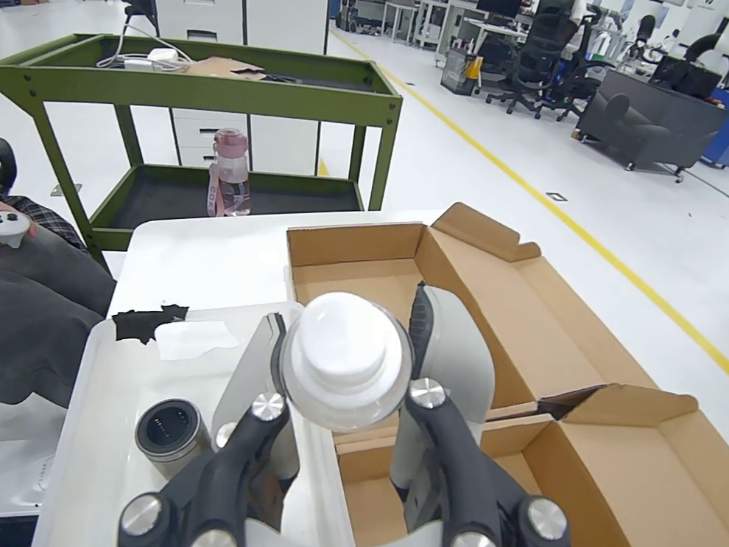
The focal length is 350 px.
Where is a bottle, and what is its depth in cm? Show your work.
Location: (229, 183)
Edge pixels: (210, 172), (248, 172)
Size in the image = 248 - 210 = 38 px
Physical size ≈ 9.5 cm
Depth = focal length × physical size / size in the image = 350 × 9.5 / 38 = 87.5 cm
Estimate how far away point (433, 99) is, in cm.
361.5
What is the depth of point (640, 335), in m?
1.43
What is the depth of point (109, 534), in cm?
28.7
